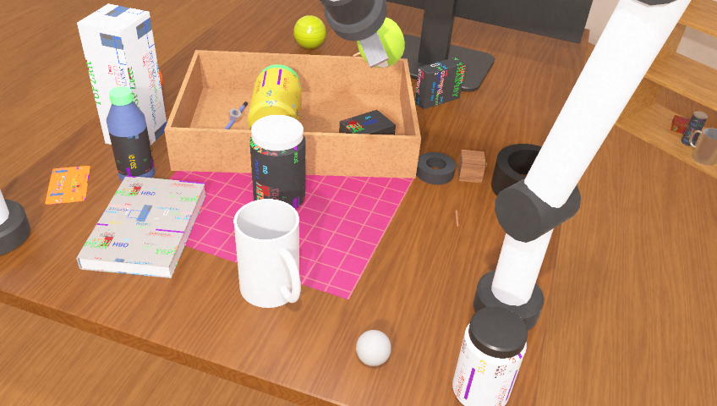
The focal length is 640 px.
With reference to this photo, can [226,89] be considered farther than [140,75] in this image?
Yes

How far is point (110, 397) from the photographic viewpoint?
60.27 inches

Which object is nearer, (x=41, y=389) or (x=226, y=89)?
(x=226, y=89)

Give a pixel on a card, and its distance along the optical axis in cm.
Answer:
(68, 184), 94.3 cm

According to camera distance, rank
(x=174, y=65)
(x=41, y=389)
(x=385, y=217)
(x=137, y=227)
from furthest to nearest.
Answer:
(x=41, y=389) → (x=174, y=65) → (x=385, y=217) → (x=137, y=227)

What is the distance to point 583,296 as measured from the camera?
6.156 feet

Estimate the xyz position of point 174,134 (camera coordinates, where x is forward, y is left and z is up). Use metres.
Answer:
(0.942, 0.272, 0.102)

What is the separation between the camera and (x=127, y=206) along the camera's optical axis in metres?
0.880

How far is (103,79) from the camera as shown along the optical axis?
0.948m

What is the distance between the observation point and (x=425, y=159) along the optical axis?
3.323 ft

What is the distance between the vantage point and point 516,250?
0.711 meters

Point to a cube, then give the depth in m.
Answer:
(471, 166), 0.985 m

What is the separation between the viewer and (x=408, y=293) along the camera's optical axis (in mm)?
814

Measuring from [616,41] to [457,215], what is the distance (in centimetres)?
44.6

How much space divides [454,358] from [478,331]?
0.398 ft

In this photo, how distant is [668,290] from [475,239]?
4.226 feet

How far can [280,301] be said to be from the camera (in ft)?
2.563

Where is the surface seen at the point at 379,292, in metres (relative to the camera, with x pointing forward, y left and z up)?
(0.813, -0.026, -0.114)

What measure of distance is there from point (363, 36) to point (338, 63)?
17.39 inches

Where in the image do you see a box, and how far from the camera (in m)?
(439, 82), 1.149 m

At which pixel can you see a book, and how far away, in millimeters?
(144, 227), 849 millimeters
